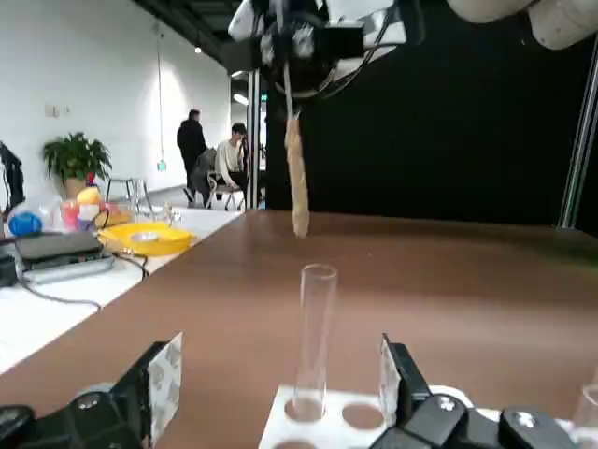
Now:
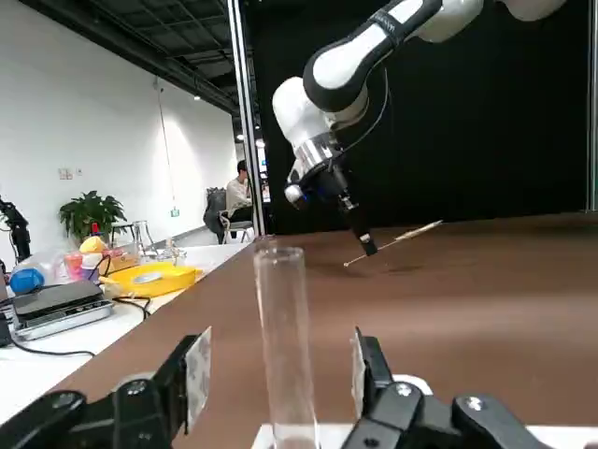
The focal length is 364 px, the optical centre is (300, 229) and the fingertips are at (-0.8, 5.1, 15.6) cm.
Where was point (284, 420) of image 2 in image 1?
[304, 384]
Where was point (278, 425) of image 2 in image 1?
[298, 387]
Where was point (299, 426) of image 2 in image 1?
[313, 389]
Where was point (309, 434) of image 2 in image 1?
[318, 396]
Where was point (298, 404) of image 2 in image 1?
[315, 373]
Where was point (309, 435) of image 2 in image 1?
[318, 397]
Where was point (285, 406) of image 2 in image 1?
[306, 373]
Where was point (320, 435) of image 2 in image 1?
[326, 399]
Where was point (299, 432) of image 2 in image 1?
[311, 394]
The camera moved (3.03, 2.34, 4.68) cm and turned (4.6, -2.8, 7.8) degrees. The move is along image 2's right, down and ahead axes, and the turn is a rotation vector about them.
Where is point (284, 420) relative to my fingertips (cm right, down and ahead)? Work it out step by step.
Match in image 1: (304, 384)
Lens distortion: small
With the camera's turn undone = (304, 384) rotated by (-4.6, 2.8, -7.8) degrees = (346, 417)
Parallax in x = 346 - 284 = 62 px
Pixels from centre = 346 - 300 = 46 px
Depth = (focal length · move right - pixels from centre · move ahead) / parallax = (364 · 3.03 - 46 · 4.68) / 62 = (1102.92 - 215.28) / 62 = 887.64 / 62 = 14.3 cm
Right of the camera = (x - centre x) · depth / focal length = (284 - 300) · 14.3 / 364 = -0.6 cm
Down from the camera = (y - centre y) · depth / focal length = (420 - 229) · 14.3 / 364 = 7.5 cm
Offset = (right, down, depth) - fingertips = (-0.6, 7.5, 14.3) - (-0.8, 5.1, 15.6) = (0.2, 2.4, -1.3) cm
Would the fingertips close on that exact spot? no
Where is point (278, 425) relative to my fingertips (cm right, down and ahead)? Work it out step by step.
Match in image 1: (298, 387)
Lens distortion: small
With the camera's turn undone = (298, 387) rotated by (-4.6, 2.8, -7.8) degrees = (340, 421)
Parallax in x = 340 - 278 = 62 px
Pixels from centre = 340 - 300 = 40 px
Depth = (focal length · move right - pixels from centre · move ahead) / parallax = (364 · 3.03 - 40 · 4.68) / 62 = (1102.92 - 187.2) / 62 = 915.72 / 62 = 14.8 cm
Right of the camera = (x - centre x) · depth / focal length = (278 - 300) · 14.8 / 364 = -0.9 cm
Down from the camera = (y - centre y) · depth / focal length = (425 - 229) · 14.8 / 364 = 8.0 cm
Offset = (right, down, depth) - fingertips = (-0.9, 8.0, 14.8) - (-0.8, 5.1, 15.6) = (-0.1, 2.9, -0.8) cm
Would the fingertips close on that exact spot? no
